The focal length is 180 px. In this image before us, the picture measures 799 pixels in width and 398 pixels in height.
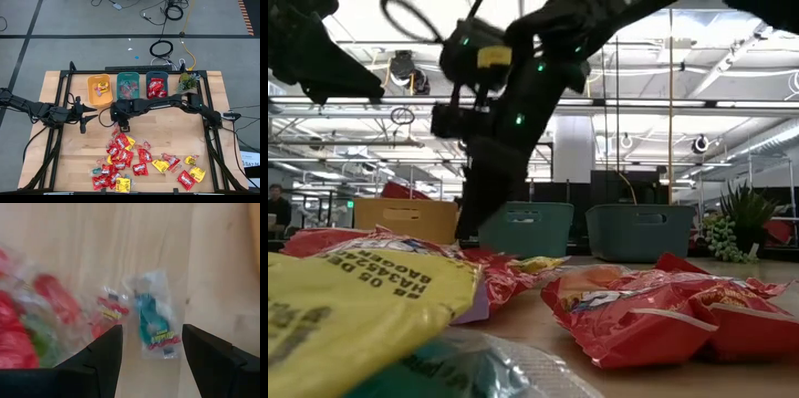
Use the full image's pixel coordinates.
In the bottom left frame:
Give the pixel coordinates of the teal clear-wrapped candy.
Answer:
[152, 323]

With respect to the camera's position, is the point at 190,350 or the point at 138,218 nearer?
the point at 190,350

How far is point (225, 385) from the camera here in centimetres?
6.1

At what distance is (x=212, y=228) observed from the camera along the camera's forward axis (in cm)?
16.2

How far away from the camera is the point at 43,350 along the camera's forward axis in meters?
0.131

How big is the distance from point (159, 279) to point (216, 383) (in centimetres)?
9.9

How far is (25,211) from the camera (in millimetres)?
147

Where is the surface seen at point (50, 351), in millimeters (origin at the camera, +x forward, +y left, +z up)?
(132, 60, -38)

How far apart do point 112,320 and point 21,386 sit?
0.350 ft

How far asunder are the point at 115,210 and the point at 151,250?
47 millimetres

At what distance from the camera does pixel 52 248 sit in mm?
145

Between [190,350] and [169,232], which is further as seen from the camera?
[169,232]

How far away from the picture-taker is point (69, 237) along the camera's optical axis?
0.148m

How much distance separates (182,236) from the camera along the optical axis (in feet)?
0.521

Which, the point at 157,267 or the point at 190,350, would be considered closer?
the point at 190,350

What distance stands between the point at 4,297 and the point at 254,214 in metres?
0.216

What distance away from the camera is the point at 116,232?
0.153 m

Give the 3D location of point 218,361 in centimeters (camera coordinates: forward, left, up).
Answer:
(6.5, -3.4, -2.3)
